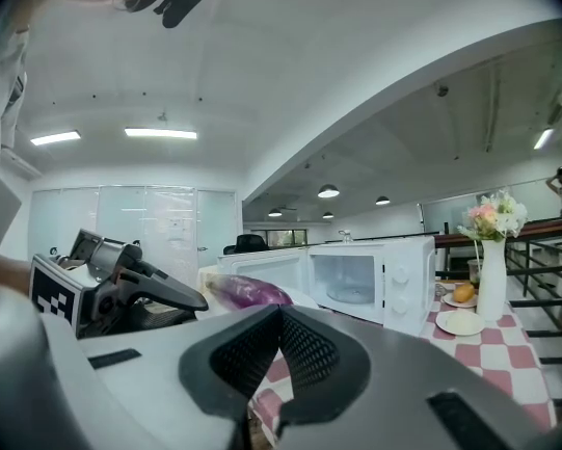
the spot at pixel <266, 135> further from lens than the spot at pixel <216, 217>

nope

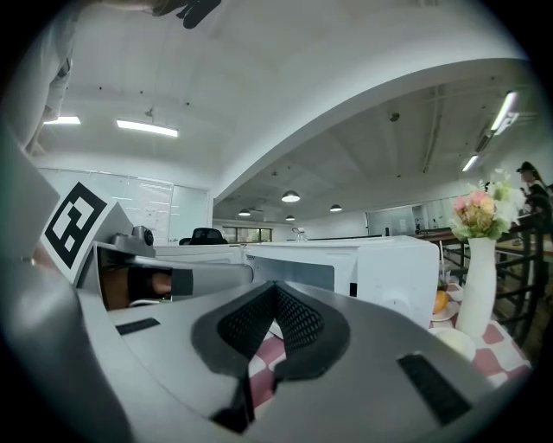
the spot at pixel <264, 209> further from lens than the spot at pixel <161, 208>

yep

